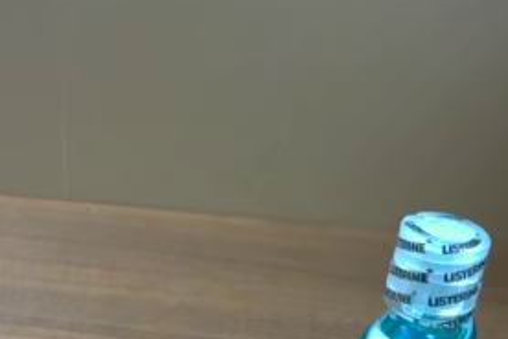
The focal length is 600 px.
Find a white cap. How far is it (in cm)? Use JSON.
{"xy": [444, 244], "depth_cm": 19.9}
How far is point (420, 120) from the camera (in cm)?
56.9
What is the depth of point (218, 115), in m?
0.585
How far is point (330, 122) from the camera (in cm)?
57.8
